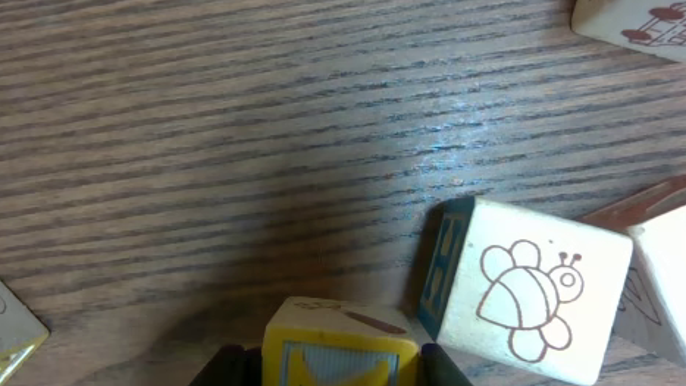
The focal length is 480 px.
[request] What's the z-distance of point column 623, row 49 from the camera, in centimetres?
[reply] That's 12.3 centimetres.
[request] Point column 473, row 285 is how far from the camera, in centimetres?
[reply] Close to 9.1 centimetres.
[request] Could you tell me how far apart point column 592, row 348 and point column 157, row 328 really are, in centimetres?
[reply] They're about 10.1 centimetres apart.
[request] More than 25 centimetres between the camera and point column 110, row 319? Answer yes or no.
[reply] No.
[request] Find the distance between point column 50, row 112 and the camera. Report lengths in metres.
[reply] It's roughly 0.127 metres from the lens.
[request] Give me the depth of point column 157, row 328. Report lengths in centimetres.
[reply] Point column 157, row 328 sits about 12.3 centimetres away.
